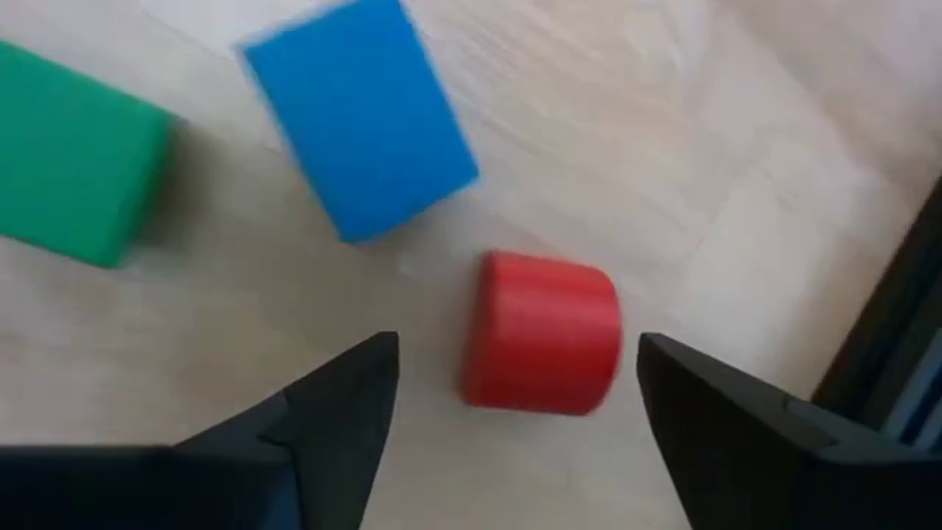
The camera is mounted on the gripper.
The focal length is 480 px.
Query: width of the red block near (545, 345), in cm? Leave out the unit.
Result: 3.3
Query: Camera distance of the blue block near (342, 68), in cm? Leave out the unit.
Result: 8.6
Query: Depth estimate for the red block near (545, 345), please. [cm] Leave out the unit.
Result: 10.3
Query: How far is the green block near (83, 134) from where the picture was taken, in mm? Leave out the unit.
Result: 80
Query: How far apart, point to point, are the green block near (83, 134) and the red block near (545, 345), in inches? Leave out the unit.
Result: 3.7
